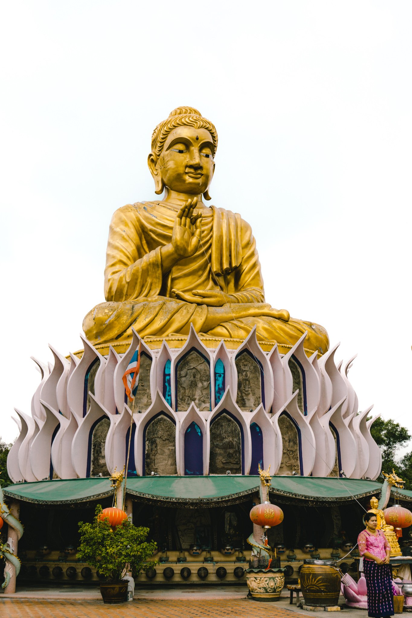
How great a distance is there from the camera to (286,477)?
12.0m

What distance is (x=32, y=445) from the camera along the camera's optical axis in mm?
13273

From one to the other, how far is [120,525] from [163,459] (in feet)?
9.25

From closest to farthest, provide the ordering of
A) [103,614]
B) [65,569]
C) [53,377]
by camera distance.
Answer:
[103,614]
[65,569]
[53,377]

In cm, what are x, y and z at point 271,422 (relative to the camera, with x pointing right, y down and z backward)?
(129, 225, -1218)

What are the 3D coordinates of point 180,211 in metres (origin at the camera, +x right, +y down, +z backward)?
(-0.60, -2.29, -14.50)

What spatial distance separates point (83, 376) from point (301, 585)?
6.85m

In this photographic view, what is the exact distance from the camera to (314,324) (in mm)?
15070

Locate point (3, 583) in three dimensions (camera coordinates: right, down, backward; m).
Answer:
(-3.57, 4.84, -10.87)

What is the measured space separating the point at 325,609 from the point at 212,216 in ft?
35.5

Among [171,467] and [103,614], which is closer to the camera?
[103,614]

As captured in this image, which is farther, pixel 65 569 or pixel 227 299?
pixel 227 299

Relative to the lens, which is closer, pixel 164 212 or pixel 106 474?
pixel 106 474

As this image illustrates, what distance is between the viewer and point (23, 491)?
11672 mm

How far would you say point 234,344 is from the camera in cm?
1353

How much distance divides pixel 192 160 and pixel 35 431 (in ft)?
26.7

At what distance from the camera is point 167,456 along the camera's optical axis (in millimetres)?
12266

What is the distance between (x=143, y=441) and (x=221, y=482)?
6.13 ft

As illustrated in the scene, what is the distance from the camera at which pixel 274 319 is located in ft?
47.3

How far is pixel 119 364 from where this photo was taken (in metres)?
12.8

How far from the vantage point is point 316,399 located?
13172 mm

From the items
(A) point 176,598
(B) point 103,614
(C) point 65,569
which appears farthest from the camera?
(C) point 65,569

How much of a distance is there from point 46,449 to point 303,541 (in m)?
5.75
